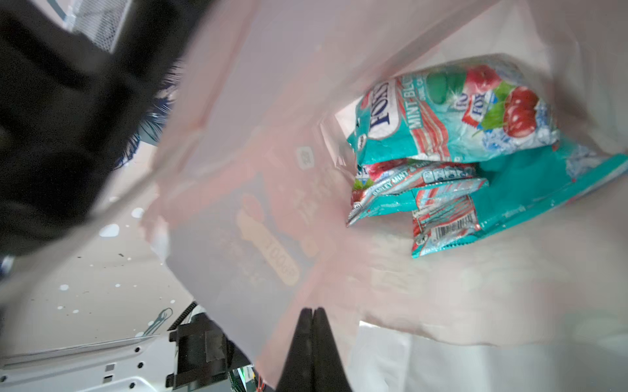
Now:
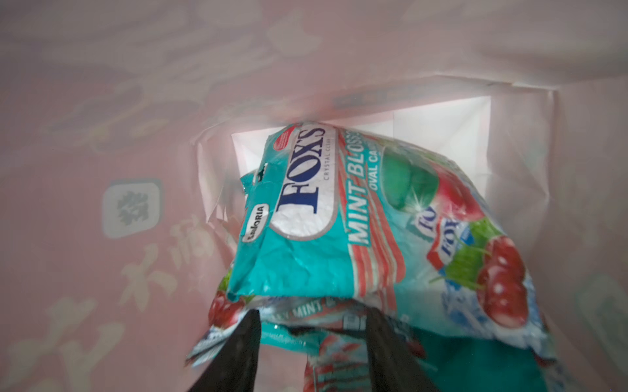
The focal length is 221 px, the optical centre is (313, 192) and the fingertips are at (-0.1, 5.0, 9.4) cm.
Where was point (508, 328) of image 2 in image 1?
[524, 136]
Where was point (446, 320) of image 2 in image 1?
[486, 151]
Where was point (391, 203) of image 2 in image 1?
[435, 102]
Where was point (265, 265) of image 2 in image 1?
[370, 151]
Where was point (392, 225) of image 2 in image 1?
[436, 113]
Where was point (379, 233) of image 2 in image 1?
[428, 119]
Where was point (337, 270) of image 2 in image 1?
[405, 142]
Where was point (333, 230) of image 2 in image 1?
[400, 127]
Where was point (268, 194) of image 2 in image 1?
[363, 129]
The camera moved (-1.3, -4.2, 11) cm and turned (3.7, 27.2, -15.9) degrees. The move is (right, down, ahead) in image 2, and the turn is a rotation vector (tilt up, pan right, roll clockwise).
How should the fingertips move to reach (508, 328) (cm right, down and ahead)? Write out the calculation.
Match in image 1: (524, 136)
Lens distortion: small, but non-square pixels can throw off triangulation
Depth by eye ≈ 9.0 cm
Right of the camera ≈ 8.0 cm
Down from the camera ≈ 5.2 cm
Offset = (right, down, depth) - fingertips = (8.0, 5.2, 9.0) - (-0.1, 5.0, 9.4) = (8.1, 0.2, -0.4) cm
Would closing now pinch that exact spot? no
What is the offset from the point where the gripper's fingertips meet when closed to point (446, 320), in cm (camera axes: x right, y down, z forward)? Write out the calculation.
Match in image 1: (486, 151)
Lens distortion: small, but non-square pixels can throw off triangulation
Depth by eye ≈ 9.8 cm
Right of the camera ≈ 5.9 cm
Down from the camera ≈ 5.3 cm
Offset = (right, down, depth) - fingertips = (5.9, 5.3, 9.8) - (-0.1, 5.0, 9.4) = (6.0, 0.3, 0.4) cm
Would closing now pinch that exact spot? no
